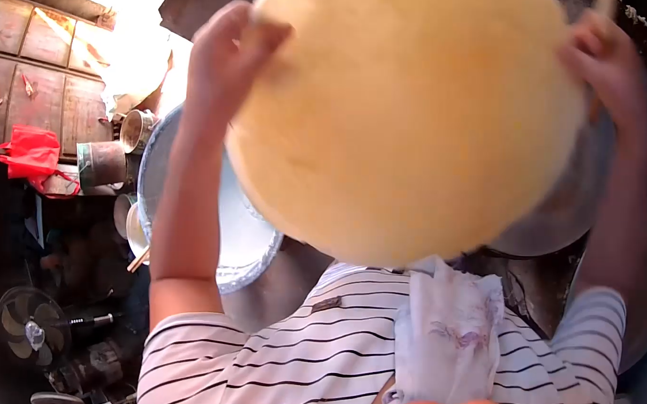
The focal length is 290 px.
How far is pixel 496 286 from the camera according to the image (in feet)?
0.85

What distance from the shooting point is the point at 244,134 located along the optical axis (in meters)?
0.28

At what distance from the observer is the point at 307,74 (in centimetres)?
23.4

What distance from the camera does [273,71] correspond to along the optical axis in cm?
23.5

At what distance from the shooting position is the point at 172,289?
27.7cm

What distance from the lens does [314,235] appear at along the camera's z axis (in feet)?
1.12

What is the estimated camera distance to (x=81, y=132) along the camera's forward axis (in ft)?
4.85

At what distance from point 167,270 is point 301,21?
28.4 cm

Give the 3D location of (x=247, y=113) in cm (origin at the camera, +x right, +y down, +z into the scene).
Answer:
(-7.3, -8.4, 26.7)

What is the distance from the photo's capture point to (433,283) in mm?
247

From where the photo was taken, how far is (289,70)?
0.765ft

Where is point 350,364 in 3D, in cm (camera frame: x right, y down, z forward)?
(2.1, 12.9, 20.4)

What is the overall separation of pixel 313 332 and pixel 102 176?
5.927 feet

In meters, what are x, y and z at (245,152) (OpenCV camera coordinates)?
(-0.081, -0.051, 0.291)
